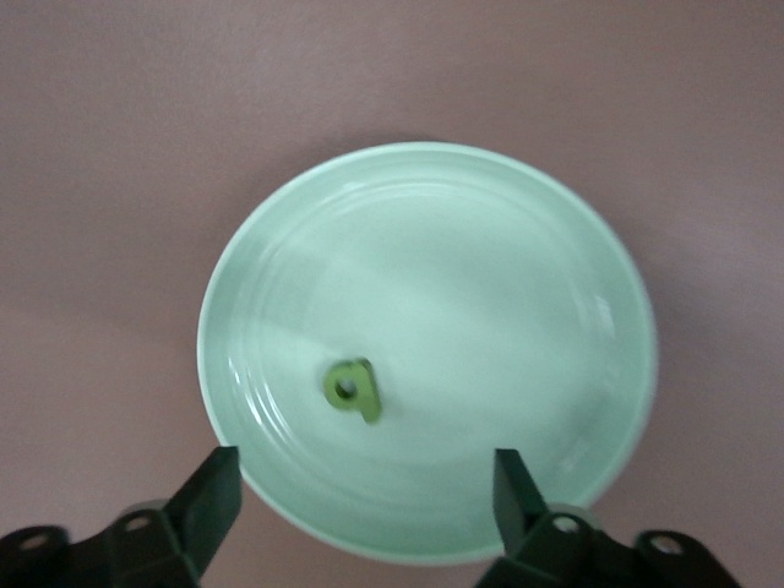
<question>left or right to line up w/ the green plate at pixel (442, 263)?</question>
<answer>Right, judging by the image.</answer>
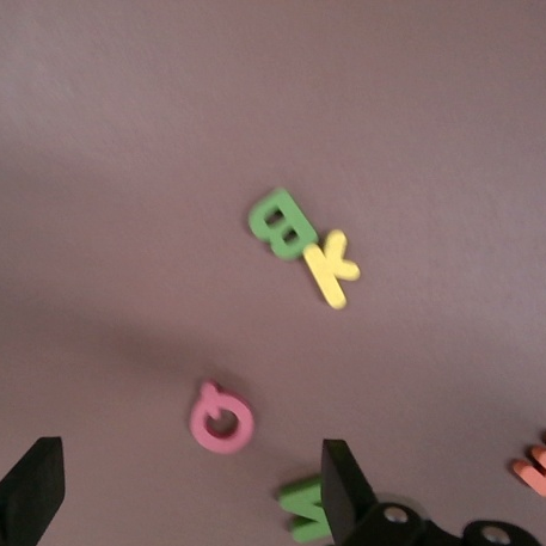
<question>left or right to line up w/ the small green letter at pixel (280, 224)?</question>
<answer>Right, judging by the image.</answer>
